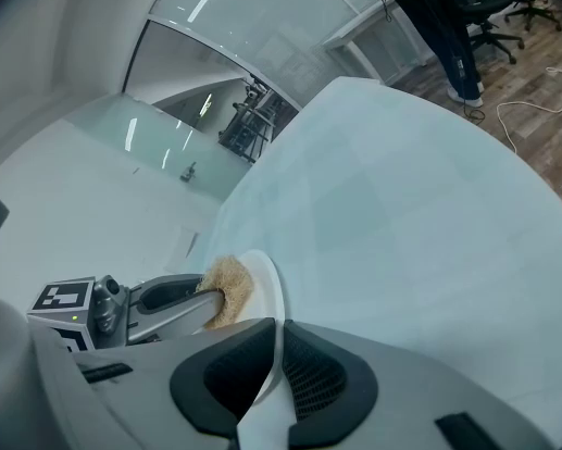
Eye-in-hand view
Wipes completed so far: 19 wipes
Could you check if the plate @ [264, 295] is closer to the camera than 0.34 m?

yep

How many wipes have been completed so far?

So far, 19 wipes have been completed.

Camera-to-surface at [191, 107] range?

approximately 2.898 m

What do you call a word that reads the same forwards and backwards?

It's called a palindrome.

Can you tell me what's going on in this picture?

A gripper holds the edge of a white plate over a pale table while a second gripper presses a tan, fibrous scrubber against it, in a room with glass panels and office chairs.

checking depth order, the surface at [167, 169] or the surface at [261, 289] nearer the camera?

the surface at [261, 289]

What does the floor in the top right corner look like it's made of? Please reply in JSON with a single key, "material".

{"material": "wood or wood-look planks"}

